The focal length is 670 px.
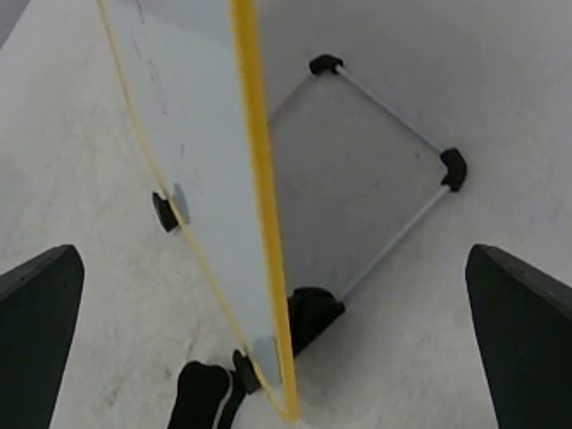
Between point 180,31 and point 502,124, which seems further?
point 502,124

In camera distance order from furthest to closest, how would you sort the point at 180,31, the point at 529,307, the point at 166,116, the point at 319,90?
1. the point at 319,90
2. the point at 166,116
3. the point at 180,31
4. the point at 529,307

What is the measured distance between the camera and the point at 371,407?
35.7 centimetres

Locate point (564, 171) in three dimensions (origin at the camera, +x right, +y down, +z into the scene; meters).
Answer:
(0.145, -0.023, 0.350)

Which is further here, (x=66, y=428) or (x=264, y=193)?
(x=66, y=428)

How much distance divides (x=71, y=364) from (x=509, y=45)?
375 millimetres

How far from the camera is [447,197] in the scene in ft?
1.25

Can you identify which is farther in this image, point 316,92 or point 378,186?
point 316,92

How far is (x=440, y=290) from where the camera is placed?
0.36m

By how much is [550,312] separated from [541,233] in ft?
0.83

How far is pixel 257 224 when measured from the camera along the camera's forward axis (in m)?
0.24

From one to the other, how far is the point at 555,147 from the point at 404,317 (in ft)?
0.40

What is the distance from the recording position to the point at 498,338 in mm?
132

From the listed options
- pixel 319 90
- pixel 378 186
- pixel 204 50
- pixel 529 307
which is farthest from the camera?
pixel 319 90

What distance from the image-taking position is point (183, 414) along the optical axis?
0.40m

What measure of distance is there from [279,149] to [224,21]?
0.943 feet

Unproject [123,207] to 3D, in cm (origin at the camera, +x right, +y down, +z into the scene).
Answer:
(-13.2, -0.6, 54.3)

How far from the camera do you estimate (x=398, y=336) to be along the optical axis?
0.36 metres

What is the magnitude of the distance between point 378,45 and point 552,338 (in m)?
0.38

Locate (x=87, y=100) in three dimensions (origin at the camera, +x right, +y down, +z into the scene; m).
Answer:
(-0.192, -0.110, 0.641)

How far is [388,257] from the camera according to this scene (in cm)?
38.8

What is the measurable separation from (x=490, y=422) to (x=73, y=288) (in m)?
0.24

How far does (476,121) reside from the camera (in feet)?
1.28
